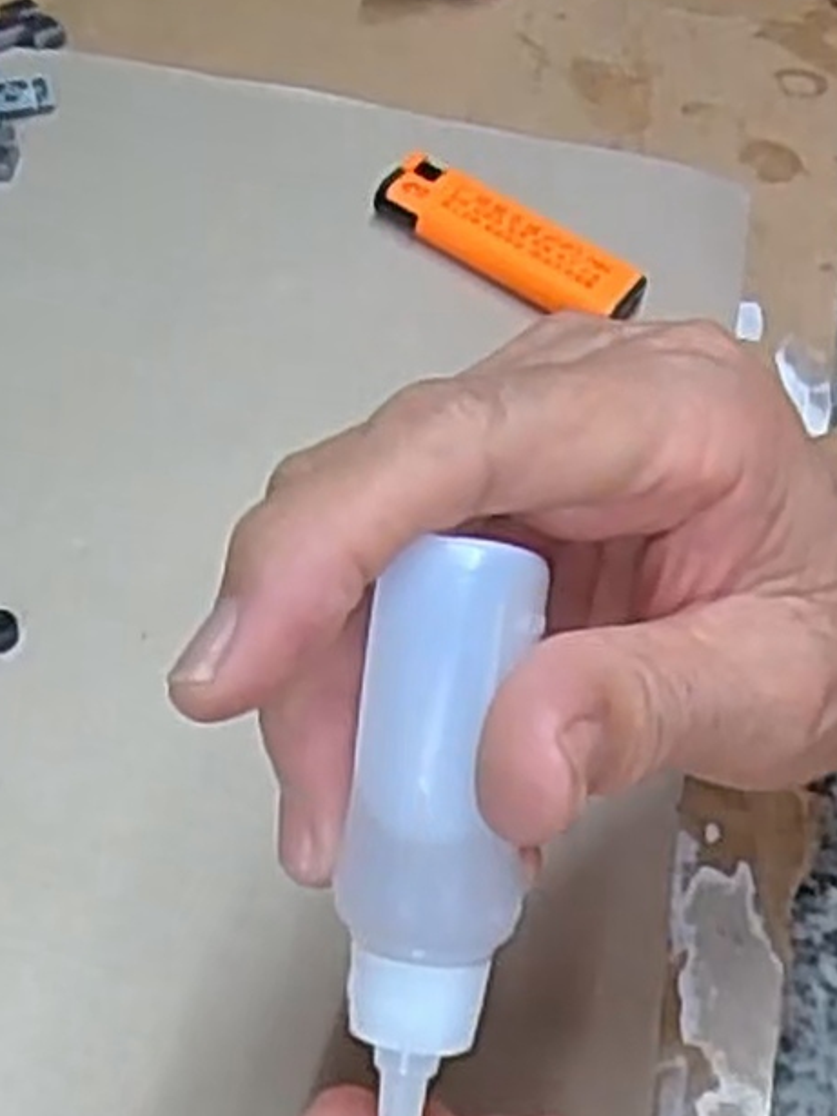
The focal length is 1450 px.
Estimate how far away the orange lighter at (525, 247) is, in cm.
41.8
